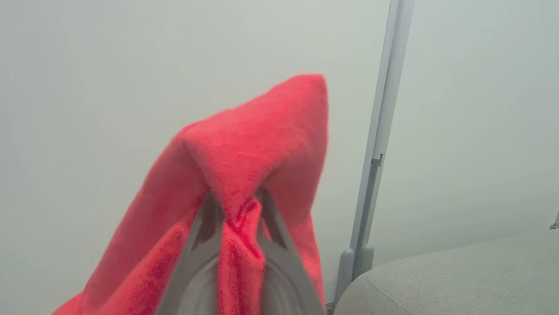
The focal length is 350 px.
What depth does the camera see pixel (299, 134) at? 9.7cm.
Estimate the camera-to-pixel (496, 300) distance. 56.1cm.
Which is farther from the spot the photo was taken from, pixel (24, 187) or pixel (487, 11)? Pixel (487, 11).
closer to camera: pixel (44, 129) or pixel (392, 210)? Pixel (44, 129).
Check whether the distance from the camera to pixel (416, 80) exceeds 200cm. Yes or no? No.
